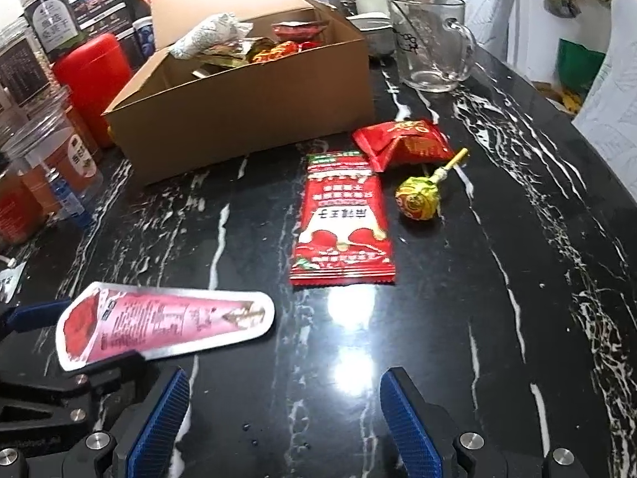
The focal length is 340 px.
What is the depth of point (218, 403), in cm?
16.7
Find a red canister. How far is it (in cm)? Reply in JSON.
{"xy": [92, 67], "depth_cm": 31.6}
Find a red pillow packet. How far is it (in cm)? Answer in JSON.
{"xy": [402, 139], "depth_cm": 22.3}
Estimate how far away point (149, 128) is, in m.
0.260
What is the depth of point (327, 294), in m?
0.193
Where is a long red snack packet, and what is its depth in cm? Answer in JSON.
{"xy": [341, 217], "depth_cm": 21.3}
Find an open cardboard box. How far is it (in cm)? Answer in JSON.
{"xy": [248, 106], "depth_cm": 25.7}
